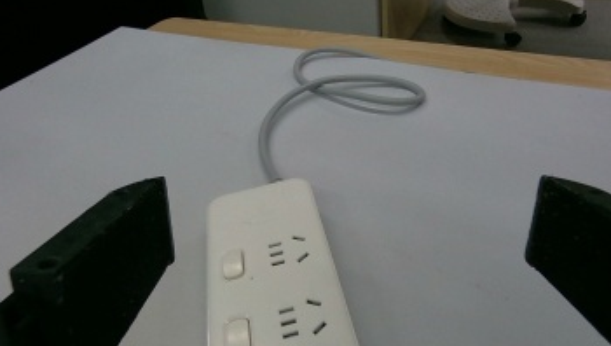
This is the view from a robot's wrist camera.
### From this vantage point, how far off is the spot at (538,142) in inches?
11.4 inches.

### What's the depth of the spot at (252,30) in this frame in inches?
22.7 inches.

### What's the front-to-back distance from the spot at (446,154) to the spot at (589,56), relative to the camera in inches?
42.4 inches.

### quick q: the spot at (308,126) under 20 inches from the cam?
Yes.

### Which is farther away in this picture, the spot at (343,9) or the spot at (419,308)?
The spot at (343,9).

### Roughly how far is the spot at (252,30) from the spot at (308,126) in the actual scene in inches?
11.8 inches.

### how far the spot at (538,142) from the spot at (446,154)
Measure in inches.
2.8 inches.

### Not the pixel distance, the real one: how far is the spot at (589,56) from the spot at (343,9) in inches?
36.9 inches.

